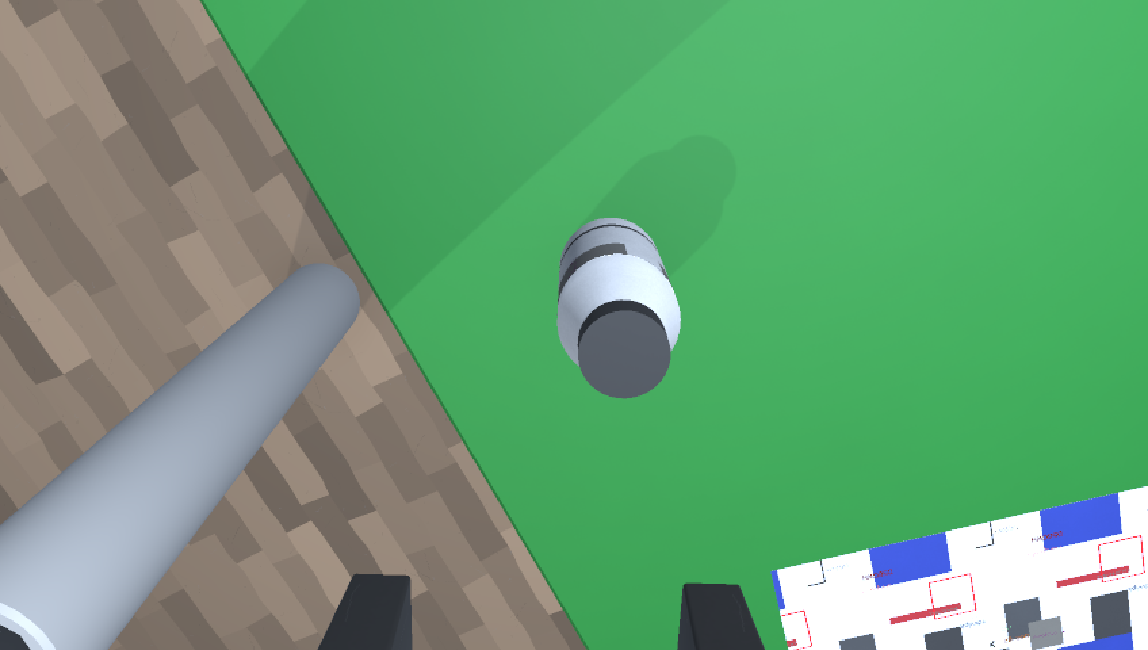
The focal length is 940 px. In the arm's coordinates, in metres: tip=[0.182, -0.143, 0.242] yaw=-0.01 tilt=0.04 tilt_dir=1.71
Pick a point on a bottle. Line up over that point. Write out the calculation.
Bottle: at (616, 308)
Where the gripper would land: (563, 200)
Error right in the picture ≈ 0.018 m
Error up in the picture ≈ -0.015 m
Picture right, in the arm's axes = (cos(yaw), sin(yaw)) = (cos(-0.01), sin(-0.01)) = (1.000, -0.010)
Picture up, in the arm's axes = (-sin(yaw), cos(yaw)) = (0.010, 1.000)
Move = error right × picture right + error up × picture up = 0.018 × (1.000, -0.010) + (-0.015) × (0.010, 1.000) = (0.018, -0.015) m
Target = tip + move = (0.182, -0.143) + (0.018, -0.015) = (0.200, -0.158) m
Length of the move = √(0.018² + (-0.015)²) = 0.023 m
Lined up already (within 0.02 m)? 0.023 ≥ 0.02, so no
